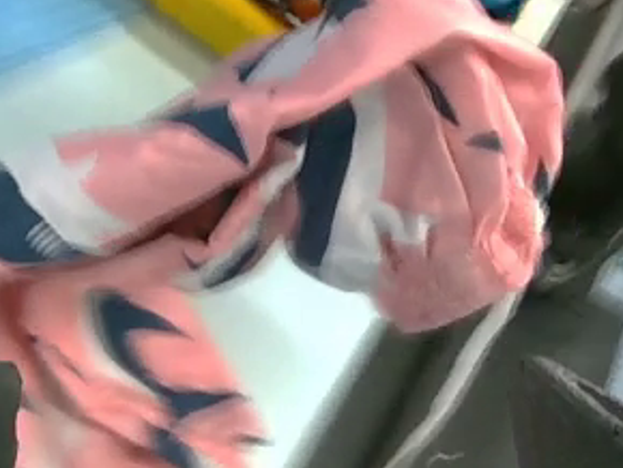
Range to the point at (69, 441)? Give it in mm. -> 382
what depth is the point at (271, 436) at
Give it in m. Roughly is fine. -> 0.46
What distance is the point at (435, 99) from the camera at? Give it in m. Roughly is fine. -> 0.27
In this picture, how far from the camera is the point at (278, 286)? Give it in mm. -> 514
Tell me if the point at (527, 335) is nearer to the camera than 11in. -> no
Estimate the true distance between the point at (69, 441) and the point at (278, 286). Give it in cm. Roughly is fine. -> 17
